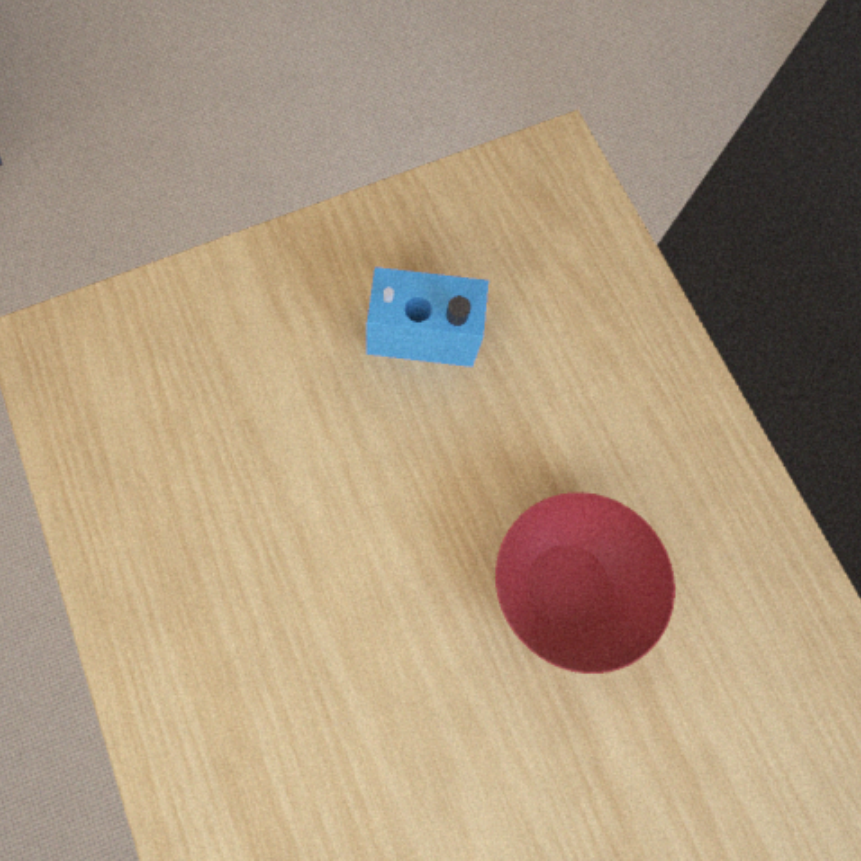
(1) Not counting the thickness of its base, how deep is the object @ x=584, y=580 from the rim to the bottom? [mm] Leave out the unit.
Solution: 50
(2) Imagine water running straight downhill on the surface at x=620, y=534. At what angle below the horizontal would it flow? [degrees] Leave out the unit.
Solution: 56
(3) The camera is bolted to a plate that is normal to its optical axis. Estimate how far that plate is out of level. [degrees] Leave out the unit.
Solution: 17
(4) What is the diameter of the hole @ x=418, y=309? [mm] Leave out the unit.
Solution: 22
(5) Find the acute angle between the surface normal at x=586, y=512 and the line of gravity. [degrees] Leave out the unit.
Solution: 59
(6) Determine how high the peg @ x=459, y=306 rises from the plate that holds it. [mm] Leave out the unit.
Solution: 17
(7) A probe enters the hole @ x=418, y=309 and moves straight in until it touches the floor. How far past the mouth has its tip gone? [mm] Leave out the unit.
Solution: 36
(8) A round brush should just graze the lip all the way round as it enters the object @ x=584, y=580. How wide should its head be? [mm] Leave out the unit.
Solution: 131
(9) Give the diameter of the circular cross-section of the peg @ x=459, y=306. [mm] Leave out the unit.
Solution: 18
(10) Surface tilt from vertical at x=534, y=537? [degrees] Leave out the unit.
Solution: 41
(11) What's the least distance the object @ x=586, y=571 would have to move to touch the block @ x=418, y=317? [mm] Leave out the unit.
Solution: 135
